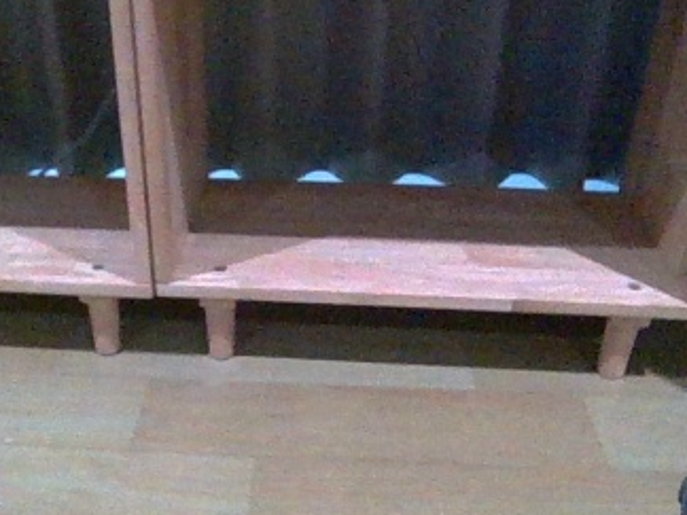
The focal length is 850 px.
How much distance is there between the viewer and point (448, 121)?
1.177 metres

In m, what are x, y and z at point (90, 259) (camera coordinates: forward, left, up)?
(0.977, 0.300, -0.002)

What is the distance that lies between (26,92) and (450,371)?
67.2cm

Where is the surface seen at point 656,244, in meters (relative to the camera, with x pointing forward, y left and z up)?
(1.050, -0.372, 0.014)

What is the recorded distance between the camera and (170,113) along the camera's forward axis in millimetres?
896

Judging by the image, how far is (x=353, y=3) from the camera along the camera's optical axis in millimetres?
1101

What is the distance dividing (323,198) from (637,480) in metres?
0.523

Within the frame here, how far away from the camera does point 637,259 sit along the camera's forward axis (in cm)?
103.6

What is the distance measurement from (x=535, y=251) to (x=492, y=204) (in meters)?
0.117

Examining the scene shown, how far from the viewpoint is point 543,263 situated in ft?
3.383

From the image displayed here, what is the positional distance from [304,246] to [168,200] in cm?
20.8

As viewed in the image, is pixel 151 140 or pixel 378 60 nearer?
pixel 151 140

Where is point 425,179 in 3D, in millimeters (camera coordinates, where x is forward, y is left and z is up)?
(1223, -113, 110)

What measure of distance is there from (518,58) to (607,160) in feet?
0.642

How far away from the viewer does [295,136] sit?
1.184m

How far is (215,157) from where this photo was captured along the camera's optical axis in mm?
1200

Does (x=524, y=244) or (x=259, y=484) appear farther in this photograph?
(x=524, y=244)

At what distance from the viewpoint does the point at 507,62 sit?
1.143 meters

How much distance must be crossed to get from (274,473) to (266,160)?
1.631 feet

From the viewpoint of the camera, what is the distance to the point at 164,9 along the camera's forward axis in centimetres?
82.2
